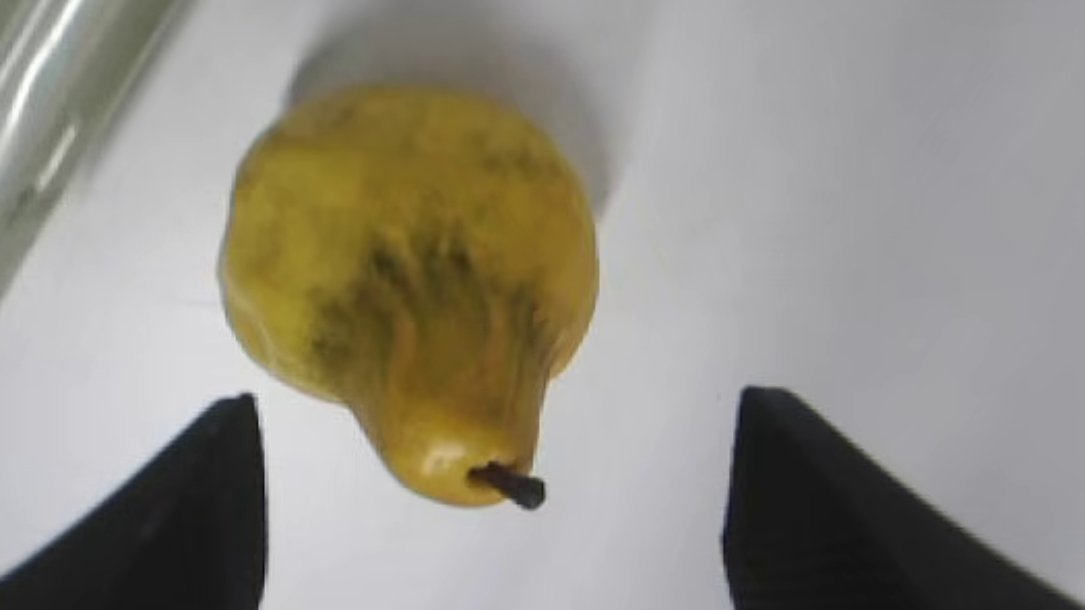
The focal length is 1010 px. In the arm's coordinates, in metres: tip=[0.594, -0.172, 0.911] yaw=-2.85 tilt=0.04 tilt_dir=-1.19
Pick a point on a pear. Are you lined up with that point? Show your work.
Pear: pixel (406, 278)
Going straight down, the gripper lands at: (489, 273)
Error right in the picture ≈ -0.015 m
Error up in the picture ≈ -0.001 m
Picture right, in the arm's axes = (cos(yaw), sin(yaw)) = (cos(-2.85), sin(-2.85)) = (-0.958, -0.287)
Picture up, in the arm's axes = (-sin(yaw), cos(yaw)) = (0.287, -0.958)
Move = error right · picture right + error up · picture up = -0.015 · (-0.958, -0.287) + (-0.001) · (0.287, -0.958) = (0.014, 0.005) m
Goal = tip + move = (0.594, -0.172) + (0.014, 0.005) = (0.608, -0.167) m
Length of the move = √(0.014² + 0.005²) = 0.015 m
Lined up (within 0.02 m)? 0.015 < 0.02, so yes
